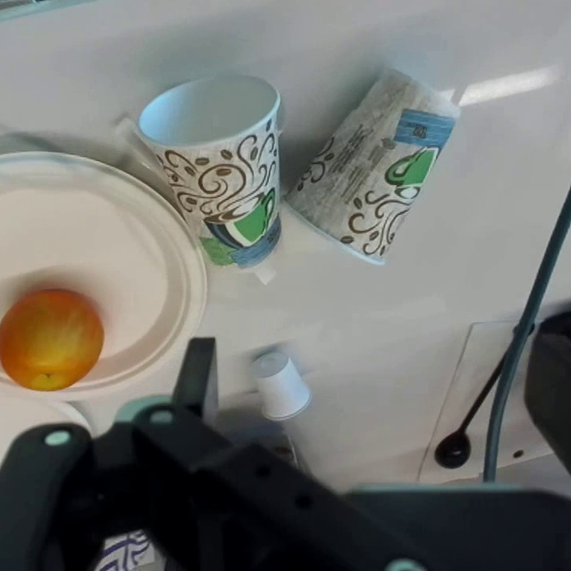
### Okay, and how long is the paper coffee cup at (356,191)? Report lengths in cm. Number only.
11.0

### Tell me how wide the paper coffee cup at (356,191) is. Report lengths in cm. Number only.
6.9

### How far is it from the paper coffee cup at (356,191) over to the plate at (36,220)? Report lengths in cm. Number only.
23.1

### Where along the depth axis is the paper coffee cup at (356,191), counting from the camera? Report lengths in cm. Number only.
37.5

